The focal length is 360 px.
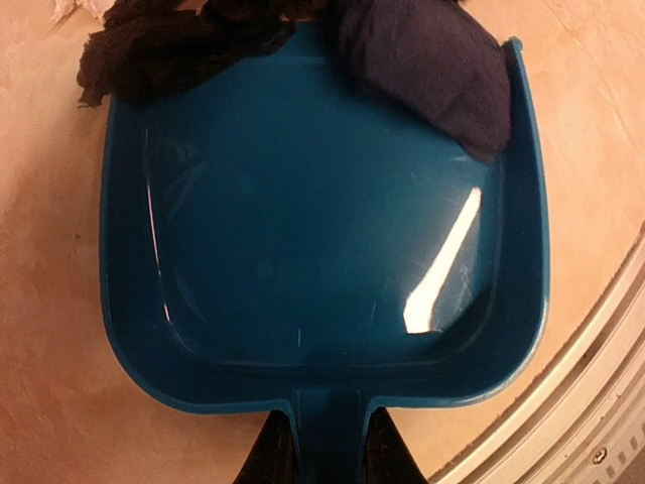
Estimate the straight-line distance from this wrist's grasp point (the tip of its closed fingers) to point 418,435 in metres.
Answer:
0.043

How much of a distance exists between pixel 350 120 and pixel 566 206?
86 mm

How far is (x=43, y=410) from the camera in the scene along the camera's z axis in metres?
0.100

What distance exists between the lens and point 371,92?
96 millimetres

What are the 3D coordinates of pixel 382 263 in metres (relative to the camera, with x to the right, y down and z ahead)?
(0.017, 0.006, 0.102)

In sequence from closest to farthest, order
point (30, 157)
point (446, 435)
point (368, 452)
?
1. point (368, 452)
2. point (30, 157)
3. point (446, 435)

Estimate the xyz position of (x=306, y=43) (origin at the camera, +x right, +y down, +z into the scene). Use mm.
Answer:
(-5, -59, 94)

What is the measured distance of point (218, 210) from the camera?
0.098m

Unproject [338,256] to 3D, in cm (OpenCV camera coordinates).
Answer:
(0.4, 0.4, 10.1)

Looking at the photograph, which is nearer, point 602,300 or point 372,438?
point 372,438

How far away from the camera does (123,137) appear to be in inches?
3.40

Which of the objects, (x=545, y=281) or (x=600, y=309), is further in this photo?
(x=600, y=309)

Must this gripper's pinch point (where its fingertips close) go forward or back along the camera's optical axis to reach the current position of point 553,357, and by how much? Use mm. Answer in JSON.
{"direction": "forward", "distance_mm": 22}

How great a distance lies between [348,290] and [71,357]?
10.0 centimetres

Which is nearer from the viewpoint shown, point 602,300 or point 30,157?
point 30,157

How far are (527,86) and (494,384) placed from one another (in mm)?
88

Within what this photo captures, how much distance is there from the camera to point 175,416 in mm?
104

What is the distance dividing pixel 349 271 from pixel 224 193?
1.66 inches

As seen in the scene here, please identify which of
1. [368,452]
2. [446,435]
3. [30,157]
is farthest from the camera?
[446,435]

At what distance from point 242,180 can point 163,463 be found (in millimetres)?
106

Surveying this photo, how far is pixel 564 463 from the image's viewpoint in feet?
0.402

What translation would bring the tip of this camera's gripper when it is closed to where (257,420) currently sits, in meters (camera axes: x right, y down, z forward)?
(-0.023, 0.008, 0.013)

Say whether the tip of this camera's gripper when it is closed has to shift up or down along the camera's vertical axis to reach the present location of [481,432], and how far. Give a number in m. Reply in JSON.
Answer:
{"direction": "down", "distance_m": 0.023}

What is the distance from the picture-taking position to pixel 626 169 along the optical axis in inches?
4.42

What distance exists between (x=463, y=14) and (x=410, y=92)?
32 millimetres

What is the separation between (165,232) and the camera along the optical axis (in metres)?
0.098

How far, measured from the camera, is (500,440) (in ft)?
0.385
